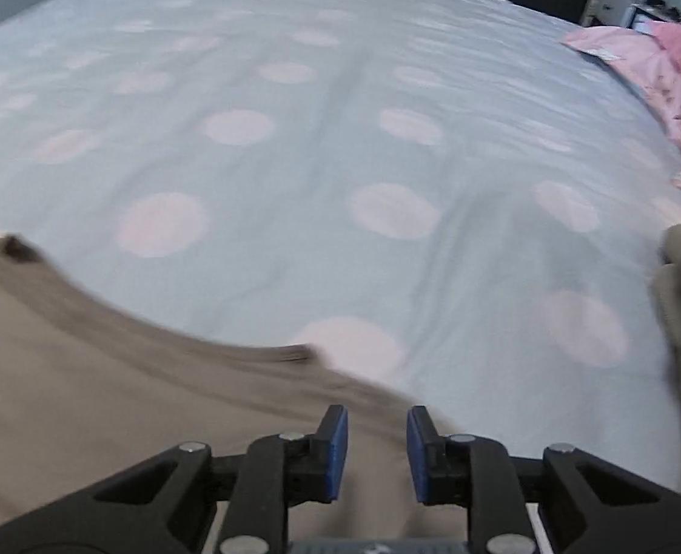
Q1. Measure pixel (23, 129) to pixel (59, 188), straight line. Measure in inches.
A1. 6.5

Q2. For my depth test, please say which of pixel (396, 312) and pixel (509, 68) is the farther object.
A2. pixel (509, 68)

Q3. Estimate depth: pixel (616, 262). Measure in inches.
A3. 14.0

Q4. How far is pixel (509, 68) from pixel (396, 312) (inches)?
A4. 22.4

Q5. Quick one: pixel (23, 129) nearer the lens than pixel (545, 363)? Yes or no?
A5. No.

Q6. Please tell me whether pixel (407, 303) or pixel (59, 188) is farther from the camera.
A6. pixel (59, 188)

